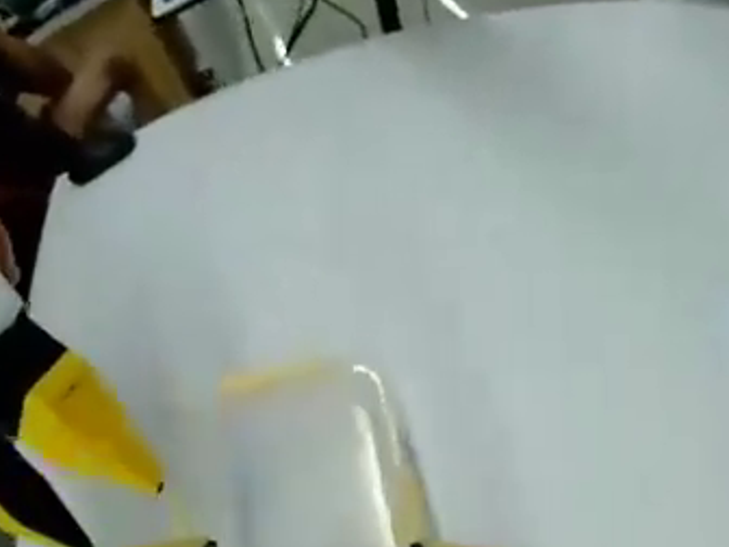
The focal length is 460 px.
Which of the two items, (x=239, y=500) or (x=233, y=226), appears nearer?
(x=239, y=500)

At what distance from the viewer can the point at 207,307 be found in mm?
343

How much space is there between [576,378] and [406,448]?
11.6 centimetres

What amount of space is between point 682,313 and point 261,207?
349mm

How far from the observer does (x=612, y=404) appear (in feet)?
0.820

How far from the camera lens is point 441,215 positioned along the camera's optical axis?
0.353 m

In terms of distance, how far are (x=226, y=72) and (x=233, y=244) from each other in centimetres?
199.8

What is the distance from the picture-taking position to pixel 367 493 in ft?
0.808

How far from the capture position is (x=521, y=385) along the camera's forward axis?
26.8 cm

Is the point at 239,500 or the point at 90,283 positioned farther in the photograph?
the point at 90,283

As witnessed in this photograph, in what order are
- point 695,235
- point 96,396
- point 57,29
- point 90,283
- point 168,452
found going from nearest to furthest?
1. point 96,396
2. point 168,452
3. point 695,235
4. point 90,283
5. point 57,29

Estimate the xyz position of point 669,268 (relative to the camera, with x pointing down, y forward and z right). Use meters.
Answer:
(-0.013, 0.294, 0.232)

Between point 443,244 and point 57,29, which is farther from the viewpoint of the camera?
point 57,29

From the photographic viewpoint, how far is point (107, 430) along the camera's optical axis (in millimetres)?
103

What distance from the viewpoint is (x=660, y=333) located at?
26.9cm

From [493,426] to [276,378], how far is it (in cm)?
14.5

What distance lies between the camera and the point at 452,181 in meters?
0.372

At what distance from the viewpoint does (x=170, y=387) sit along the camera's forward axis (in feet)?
1.013

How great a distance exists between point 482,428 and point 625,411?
0.314 ft

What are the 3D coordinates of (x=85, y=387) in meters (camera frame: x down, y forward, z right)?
(0.028, 0.102, -0.073)

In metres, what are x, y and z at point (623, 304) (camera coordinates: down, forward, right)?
(0.015, 0.285, 0.182)

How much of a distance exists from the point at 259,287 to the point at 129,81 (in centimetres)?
76.6

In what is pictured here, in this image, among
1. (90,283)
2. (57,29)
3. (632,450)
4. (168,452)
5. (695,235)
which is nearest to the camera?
(632,450)
